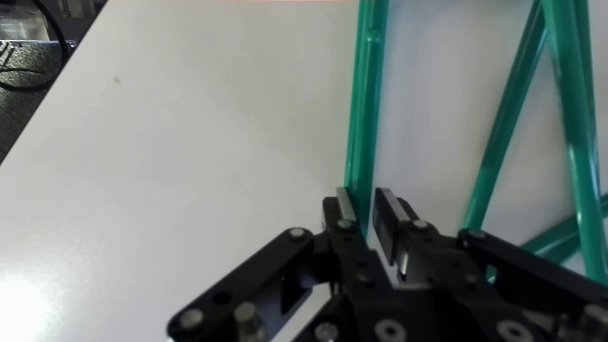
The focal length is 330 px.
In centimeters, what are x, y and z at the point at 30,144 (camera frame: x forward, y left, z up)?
(18.9, 15.6, 1.5)

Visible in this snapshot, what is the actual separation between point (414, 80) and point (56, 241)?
24.2 cm

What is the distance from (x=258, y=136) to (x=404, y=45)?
8.1 cm

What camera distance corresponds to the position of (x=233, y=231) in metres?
0.195

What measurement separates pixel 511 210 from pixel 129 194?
0.211 m

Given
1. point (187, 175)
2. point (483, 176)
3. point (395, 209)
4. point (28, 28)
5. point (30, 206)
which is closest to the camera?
point (395, 209)

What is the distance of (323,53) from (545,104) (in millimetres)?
104

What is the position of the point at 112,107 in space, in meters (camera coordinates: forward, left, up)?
(0.172, 0.099, 0.034)

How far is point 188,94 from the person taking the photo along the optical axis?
0.164m

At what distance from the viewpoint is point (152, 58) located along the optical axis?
0.523ft

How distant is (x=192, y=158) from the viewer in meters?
0.179

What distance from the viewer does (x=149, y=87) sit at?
165mm

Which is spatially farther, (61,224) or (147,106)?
(61,224)

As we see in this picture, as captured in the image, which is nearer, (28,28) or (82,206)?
(82,206)

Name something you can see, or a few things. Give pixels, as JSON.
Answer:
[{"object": "hanger", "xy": [365, 119]}]

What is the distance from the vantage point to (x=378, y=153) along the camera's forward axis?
0.532ft

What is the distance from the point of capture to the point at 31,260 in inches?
8.95

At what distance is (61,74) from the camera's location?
0.168 m
